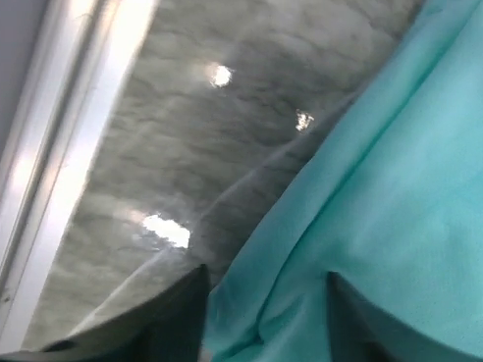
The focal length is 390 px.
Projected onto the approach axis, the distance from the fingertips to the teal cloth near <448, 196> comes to 0.029 meters.
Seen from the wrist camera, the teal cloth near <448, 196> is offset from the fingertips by 0.073 meters right.
